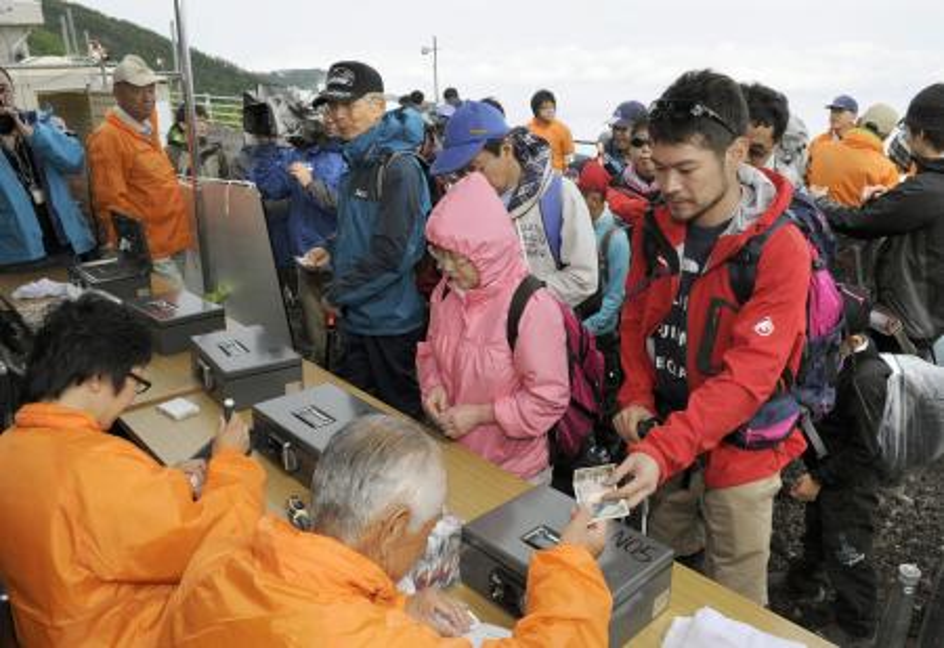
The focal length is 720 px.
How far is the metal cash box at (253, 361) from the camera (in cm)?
246.3
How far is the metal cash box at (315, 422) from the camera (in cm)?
203.9
